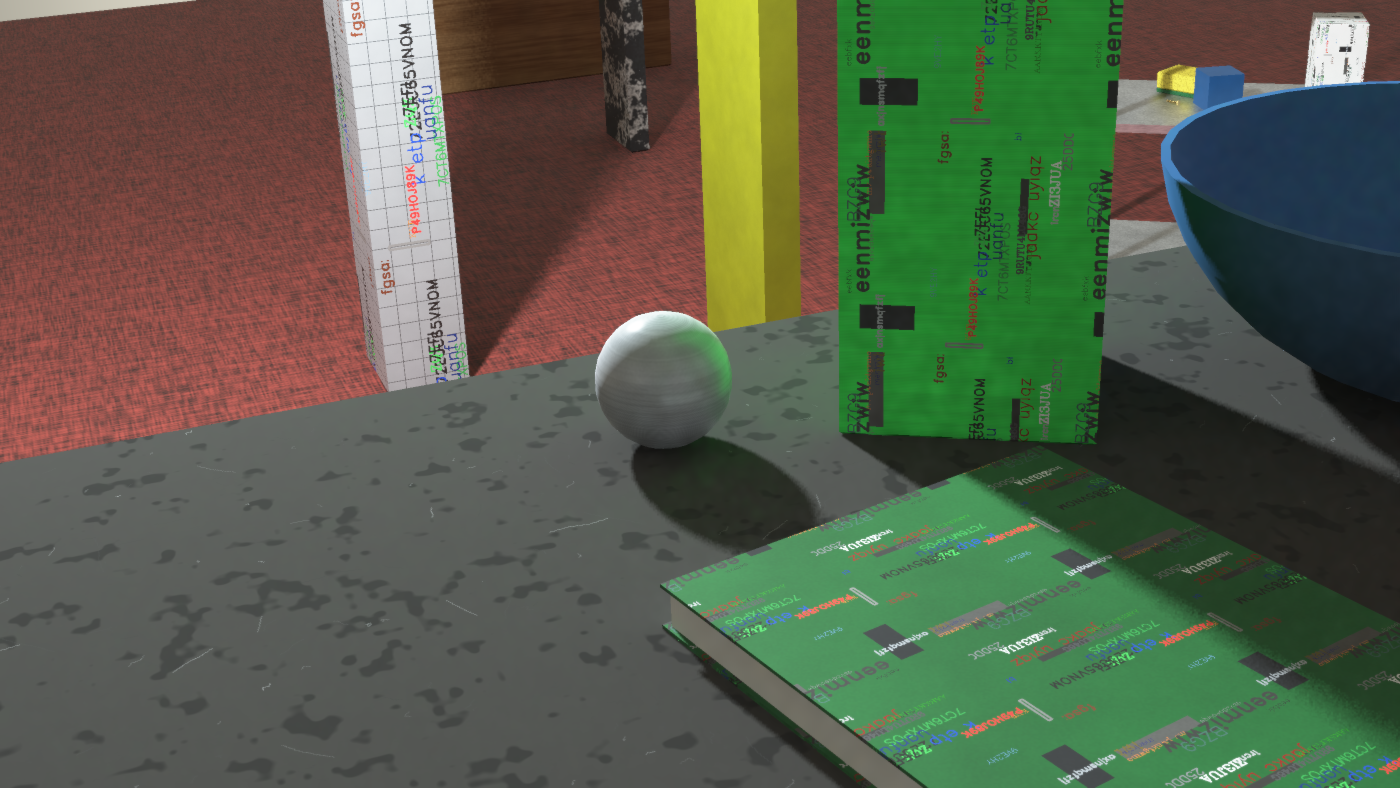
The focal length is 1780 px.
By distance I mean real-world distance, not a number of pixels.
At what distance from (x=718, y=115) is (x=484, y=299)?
2.289 feet

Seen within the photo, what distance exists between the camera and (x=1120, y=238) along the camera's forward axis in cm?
269.7

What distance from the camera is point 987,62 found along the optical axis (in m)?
0.470

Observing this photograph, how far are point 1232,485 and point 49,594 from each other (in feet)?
1.032

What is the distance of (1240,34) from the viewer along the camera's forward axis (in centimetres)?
390.5

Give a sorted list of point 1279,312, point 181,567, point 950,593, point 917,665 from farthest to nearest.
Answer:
1. point 1279,312
2. point 181,567
3. point 950,593
4. point 917,665

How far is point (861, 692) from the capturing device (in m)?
0.379

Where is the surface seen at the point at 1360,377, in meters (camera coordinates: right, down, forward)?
(0.188, -0.005, 0.505)

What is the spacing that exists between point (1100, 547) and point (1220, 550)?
2.8cm

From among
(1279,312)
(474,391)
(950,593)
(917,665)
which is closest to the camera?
(917,665)

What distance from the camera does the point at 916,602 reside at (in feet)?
1.351

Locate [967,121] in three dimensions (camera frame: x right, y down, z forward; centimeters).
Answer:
(7.2, -7.3, 47.8)

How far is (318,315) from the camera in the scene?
2.560 meters

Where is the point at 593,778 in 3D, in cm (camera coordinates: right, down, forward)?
(-2.3, 8.1, 37.5)

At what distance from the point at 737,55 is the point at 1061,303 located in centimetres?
146.9

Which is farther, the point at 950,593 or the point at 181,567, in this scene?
the point at 181,567

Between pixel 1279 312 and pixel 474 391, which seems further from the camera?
pixel 474 391

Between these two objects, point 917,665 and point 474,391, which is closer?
point 917,665

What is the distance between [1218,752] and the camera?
1.166 ft

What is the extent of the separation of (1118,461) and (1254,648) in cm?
11.8

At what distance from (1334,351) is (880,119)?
0.144 m

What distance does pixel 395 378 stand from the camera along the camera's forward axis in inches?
89.76

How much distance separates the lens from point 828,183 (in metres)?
3.038
